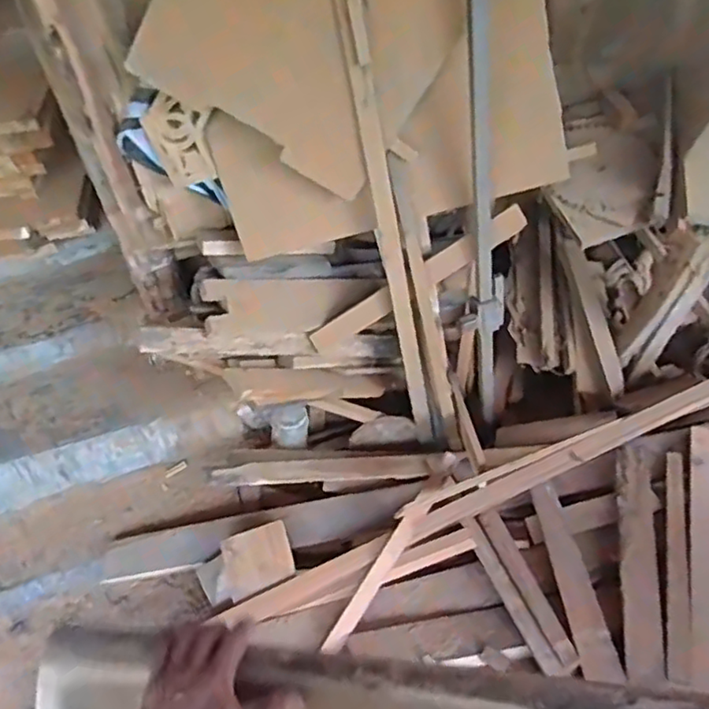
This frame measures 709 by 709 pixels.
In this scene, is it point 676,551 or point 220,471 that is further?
point 220,471

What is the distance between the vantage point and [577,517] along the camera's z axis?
1.361m

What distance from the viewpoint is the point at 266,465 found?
1.645 meters

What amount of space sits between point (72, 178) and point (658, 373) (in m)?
1.667

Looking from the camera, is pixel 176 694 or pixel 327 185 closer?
pixel 176 694

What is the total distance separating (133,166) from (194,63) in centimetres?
30.0

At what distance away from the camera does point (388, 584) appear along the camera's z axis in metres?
1.433

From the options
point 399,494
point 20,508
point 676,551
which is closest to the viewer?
point 676,551

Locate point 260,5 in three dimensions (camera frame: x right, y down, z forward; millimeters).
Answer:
(-172, -638, 1151)

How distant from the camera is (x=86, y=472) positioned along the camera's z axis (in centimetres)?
176.8

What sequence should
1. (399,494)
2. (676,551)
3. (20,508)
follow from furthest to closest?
1. (20,508)
2. (399,494)
3. (676,551)

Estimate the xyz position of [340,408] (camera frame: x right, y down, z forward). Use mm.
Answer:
(-36, 142, 1655)

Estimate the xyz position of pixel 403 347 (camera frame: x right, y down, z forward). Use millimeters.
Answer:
(122, -19, 1555)

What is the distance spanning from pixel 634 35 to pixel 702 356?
0.881 metres

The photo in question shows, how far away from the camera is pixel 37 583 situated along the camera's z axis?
5.495 feet

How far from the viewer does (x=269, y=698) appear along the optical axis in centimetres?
56.4

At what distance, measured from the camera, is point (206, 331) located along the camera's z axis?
4.608 ft

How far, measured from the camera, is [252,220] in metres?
1.412

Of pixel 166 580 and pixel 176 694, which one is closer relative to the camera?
pixel 176 694

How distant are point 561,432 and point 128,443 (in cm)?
118.8

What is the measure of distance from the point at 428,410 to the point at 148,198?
852 millimetres

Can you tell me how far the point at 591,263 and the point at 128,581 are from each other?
155.6cm

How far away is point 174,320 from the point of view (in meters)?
1.672
